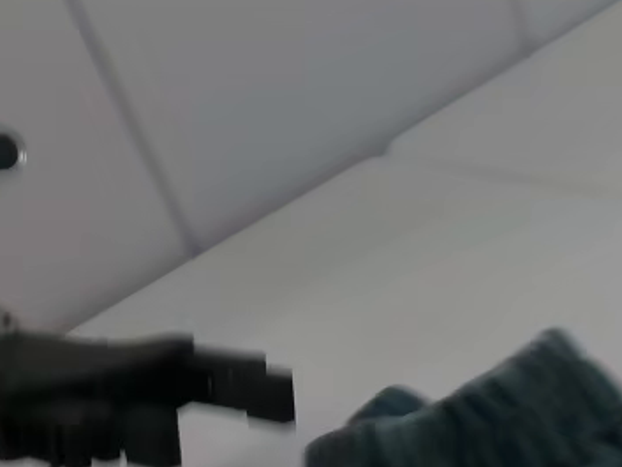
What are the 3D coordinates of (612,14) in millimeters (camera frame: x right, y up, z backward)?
(303, 219, -1092)

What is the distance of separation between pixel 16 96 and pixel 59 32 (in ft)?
0.20

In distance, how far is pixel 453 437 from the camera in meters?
0.42

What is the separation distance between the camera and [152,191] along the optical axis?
0.95 metres

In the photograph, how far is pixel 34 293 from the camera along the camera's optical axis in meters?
0.92

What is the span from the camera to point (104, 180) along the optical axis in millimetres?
928

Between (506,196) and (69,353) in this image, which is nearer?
(69,353)

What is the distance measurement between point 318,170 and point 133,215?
184 millimetres

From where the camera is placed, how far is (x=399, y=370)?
62.5cm

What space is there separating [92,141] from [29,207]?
77mm

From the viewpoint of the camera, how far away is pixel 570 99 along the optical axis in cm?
91.9

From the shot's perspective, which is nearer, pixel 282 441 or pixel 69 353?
pixel 69 353

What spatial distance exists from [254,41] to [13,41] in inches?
8.25

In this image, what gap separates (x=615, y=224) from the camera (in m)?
0.68

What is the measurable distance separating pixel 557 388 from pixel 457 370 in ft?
0.56

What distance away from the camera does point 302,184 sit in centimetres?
101.0

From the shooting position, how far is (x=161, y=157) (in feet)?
3.10

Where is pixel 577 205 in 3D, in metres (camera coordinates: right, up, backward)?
(0.180, 0.019, -0.725)

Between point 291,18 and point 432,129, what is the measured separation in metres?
0.17

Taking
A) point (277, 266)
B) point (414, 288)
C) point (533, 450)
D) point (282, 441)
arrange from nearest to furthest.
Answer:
1. point (533, 450)
2. point (282, 441)
3. point (414, 288)
4. point (277, 266)

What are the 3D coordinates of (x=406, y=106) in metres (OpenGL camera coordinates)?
(0.092, 0.123, -1.043)

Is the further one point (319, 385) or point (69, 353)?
point (319, 385)

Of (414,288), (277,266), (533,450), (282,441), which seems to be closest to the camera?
(533,450)
